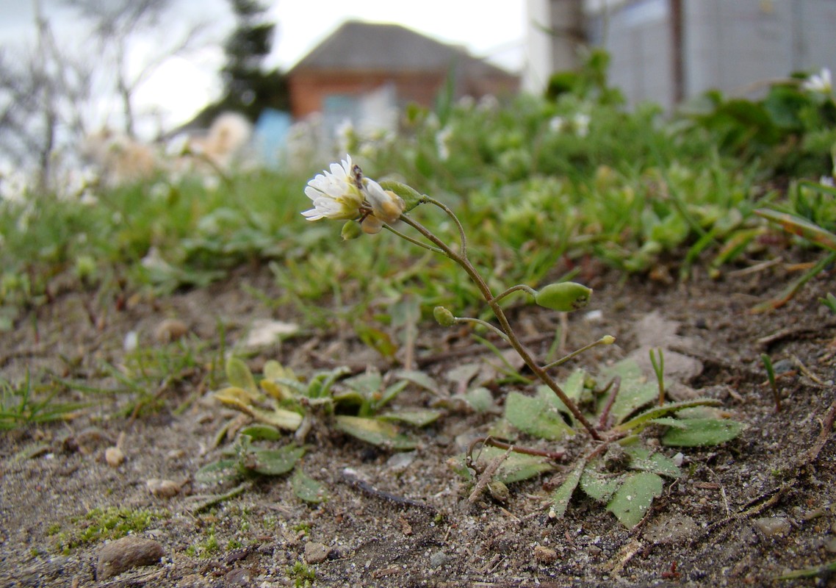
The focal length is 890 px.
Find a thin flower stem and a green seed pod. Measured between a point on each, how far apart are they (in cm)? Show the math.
Thin flower stem: pixel (501, 318), depth ~ 12.0 cm
Green seed pod: pixel (563, 296), depth ~ 11.7 cm
Difference in the image plane ~ 0.8 cm
Depth difference = 12.0 - 11.7 = 0.3 cm
Straight-line distance = sqrt(difference in the image plane**2 + depth difference**2) = sqrt(0.8**2 + 0.3**2) = 0.9 cm
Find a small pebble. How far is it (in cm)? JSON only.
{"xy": [127, 556], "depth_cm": 11.9}
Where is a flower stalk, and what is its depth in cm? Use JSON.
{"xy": [393, 209], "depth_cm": 11.2}
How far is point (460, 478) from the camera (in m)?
0.14
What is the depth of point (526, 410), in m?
0.14
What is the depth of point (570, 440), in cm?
13.8
